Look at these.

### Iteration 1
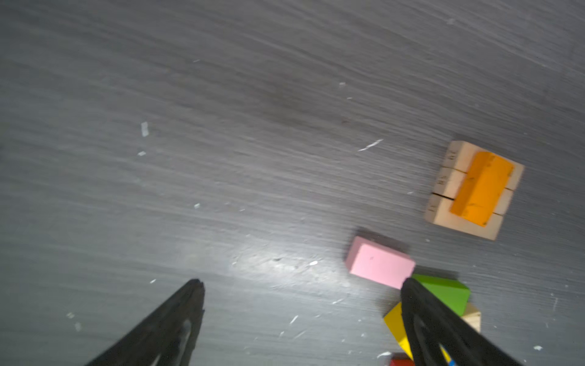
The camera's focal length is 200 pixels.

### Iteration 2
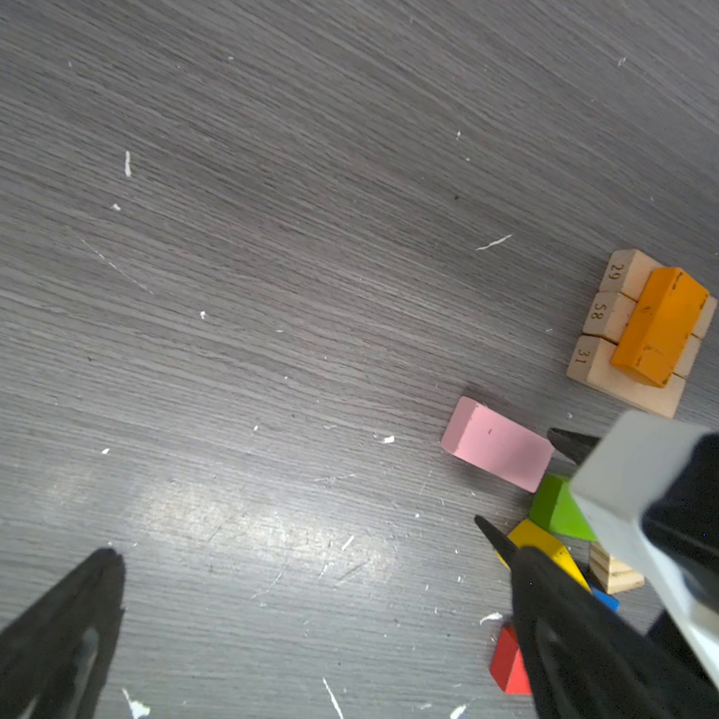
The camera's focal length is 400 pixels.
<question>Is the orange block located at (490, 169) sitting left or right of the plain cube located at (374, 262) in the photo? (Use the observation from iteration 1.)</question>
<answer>right</answer>
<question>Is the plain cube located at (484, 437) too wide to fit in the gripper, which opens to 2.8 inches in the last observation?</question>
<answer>No</answer>
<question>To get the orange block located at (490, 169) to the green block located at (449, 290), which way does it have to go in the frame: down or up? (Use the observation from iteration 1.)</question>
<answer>down</answer>
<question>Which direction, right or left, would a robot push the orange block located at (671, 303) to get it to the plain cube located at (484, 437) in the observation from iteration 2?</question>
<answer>left</answer>
